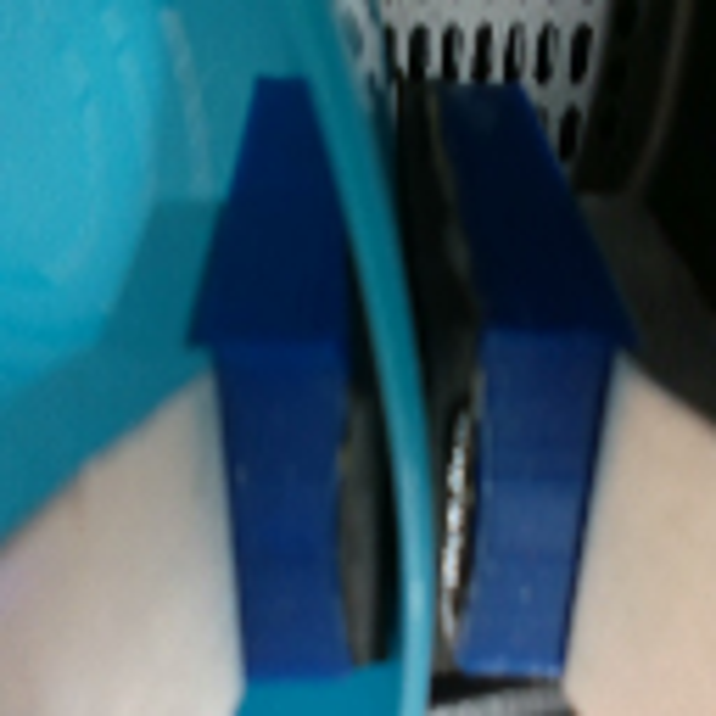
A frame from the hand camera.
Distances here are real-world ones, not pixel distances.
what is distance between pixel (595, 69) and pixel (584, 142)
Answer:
Around 0.017 m
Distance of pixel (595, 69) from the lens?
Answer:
Around 0.217 m
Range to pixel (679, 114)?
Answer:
Around 0.226 m
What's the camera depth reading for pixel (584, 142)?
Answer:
Around 0.224 m
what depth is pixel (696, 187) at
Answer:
Around 0.234 m
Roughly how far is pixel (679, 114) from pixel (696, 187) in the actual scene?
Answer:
Around 0.021 m
